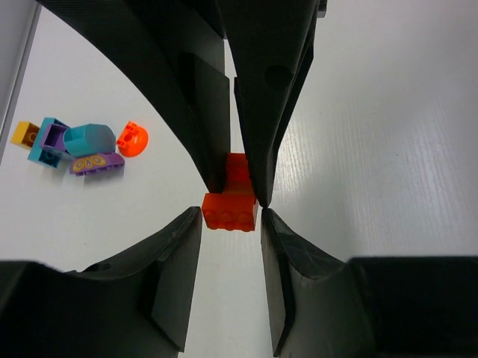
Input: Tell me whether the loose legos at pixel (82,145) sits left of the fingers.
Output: Yes
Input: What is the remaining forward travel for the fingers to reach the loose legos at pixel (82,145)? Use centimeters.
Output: About 17.9 cm, forward only.
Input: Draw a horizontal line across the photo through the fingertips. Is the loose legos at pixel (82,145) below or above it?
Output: In the photo, the loose legos at pixel (82,145) is above the fingertips.
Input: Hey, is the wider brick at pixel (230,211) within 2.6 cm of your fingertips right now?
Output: Yes
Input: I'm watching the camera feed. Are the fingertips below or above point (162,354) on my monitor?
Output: The fingertips appear above point (162,354) in the image.
